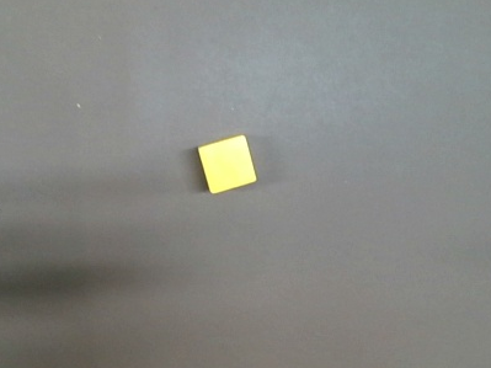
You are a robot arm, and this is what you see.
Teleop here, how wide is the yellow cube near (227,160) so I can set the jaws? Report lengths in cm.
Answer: 5.1
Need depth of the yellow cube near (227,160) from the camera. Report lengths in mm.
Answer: 498
